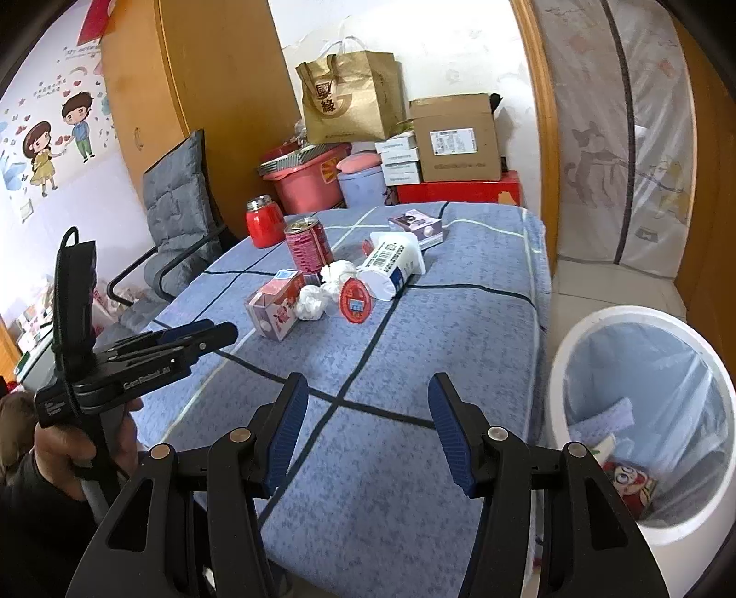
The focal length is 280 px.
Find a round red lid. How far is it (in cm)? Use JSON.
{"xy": [355, 300], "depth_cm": 30.0}
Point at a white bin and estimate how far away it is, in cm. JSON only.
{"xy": [598, 322], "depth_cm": 20.7}
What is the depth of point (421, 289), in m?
0.313
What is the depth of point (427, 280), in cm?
32.6
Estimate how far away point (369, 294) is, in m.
0.322
